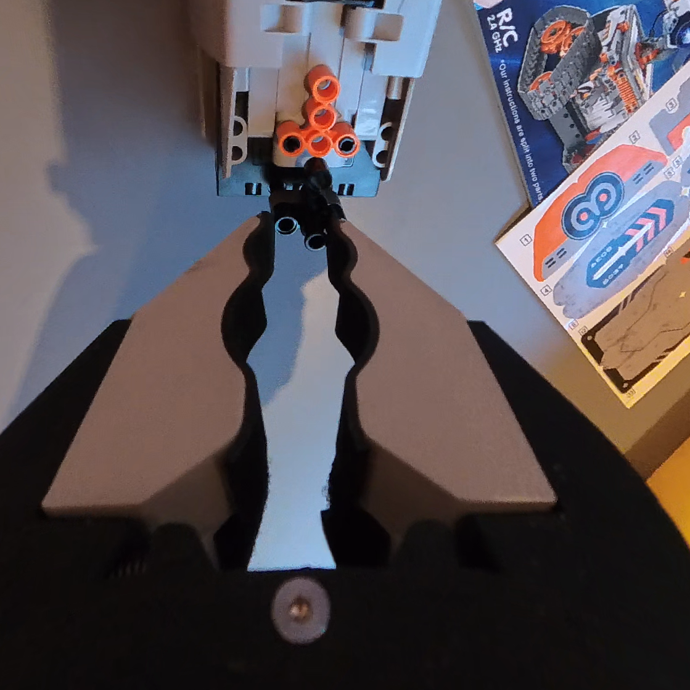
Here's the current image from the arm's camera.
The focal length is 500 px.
[INFO] nearer item, the point at <636, 421> vs the point at <331, 211>: point at <331, 211>
[INFO] depth order the point at <688, 278> vs the point at <356, 329> - farther: point at <688, 278>
[INFO] camera range to the point at <68, 410> (mm): 76
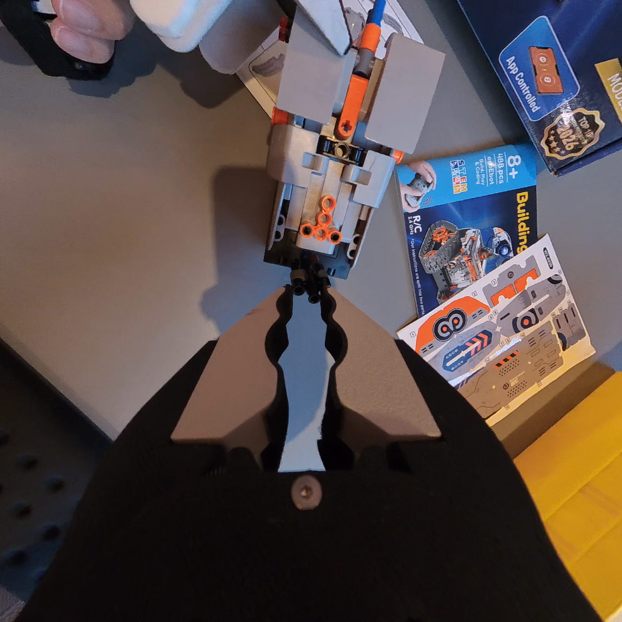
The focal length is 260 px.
[INFO] nearer item, the point at <593, 309> vs the point at <111, 97>: point at <111, 97>
[INFO] depth order the point at <363, 435> vs the point at <397, 309> - farther: point at <397, 309>
[INFO] camera range to the point at <86, 135> (mm): 165
